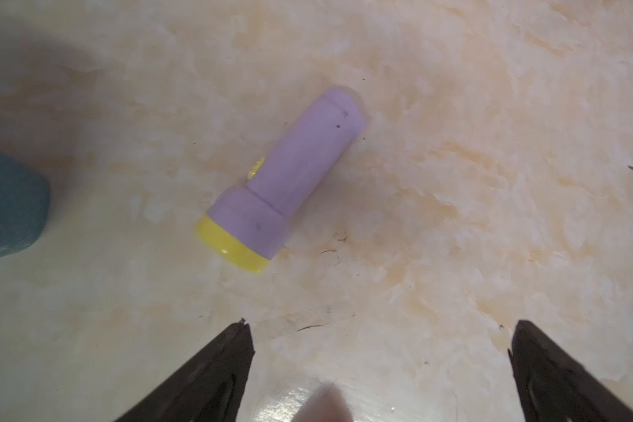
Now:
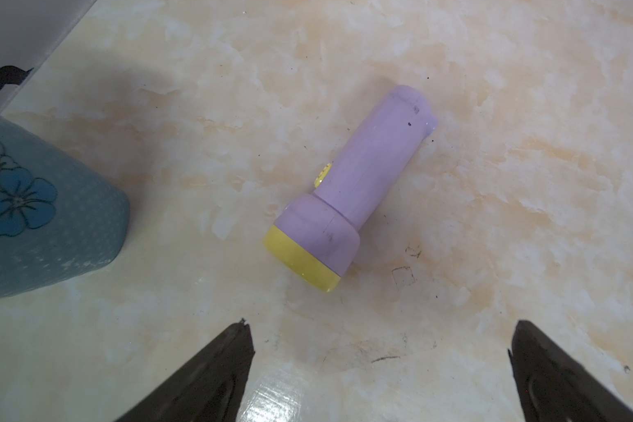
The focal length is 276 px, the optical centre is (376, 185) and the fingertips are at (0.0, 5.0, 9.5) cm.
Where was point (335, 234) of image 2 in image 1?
[265, 224]
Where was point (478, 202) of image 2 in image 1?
[399, 195]
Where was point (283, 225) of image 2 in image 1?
[215, 215]
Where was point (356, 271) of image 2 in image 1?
[287, 254]
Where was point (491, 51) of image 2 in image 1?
[422, 58]
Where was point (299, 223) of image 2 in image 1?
[230, 214]
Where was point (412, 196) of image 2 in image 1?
[342, 188]
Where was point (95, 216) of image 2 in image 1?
[11, 202]
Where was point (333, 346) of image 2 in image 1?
[264, 318]
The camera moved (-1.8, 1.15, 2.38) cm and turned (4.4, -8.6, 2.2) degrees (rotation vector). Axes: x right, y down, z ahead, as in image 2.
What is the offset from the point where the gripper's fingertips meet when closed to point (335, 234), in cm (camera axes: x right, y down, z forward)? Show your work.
In image 1: (265, 224)
Lens distortion: small
With the camera's turn undone = (265, 224) rotated by (-4.4, 8.6, -2.2) degrees = (311, 247)
Parallax in x = 311 - 335 = -24 px
Pixels from centre = 311 - 376 = -65 px
Depth = (focal length × move right - pixels from centre × move ahead) / parallax = (276 × (-1.8) - (-65) × 2.38) / (-24) = (-496.8 - (-154.7)) / (-24) = -342.1 / (-24) = 14.3 cm
Right of the camera ≈ -2.1 cm
Down from the camera ≈ 2.3 cm
Offset = (right, down, depth) - fingertips = (-2.1, 2.3, 14.3) - (0.0, 5.0, 9.5) = (-2.1, -2.7, 4.8) cm
Would closing now pinch that exact spot? no
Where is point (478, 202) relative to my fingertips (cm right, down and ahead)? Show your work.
In image 1: (399, 195)
Lens distortion: small
With the camera's turn undone = (399, 195) rotated by (-4.4, 8.6, -2.2) degrees = (443, 215)
Parallax in x = 443 - 478 = -35 px
Pixels from centre = 443 - 376 = 67 px
Depth = (focal length × move right - pixels from centre × move ahead) / parallax = (276 × (-1.8) - 67 × 2.38) / (-35) = (-496.8 - 159.46) / (-35) = -656.26 / (-35) = 18.8 cm
Right of the camera = (x - centre x) × depth / focal length = (478 - 376) × 18.8 / 276 = 6.9 cm
Down from the camera = (y - centre y) × depth / focal length = (202 - 185) × 18.8 / 276 = 1.2 cm
Offset = (right, down, depth) - fingertips = (6.9, 1.2, 18.8) - (0.0, 5.0, 9.5) = (6.9, -3.8, 9.3) cm
Would closing now pinch that exact spot? no
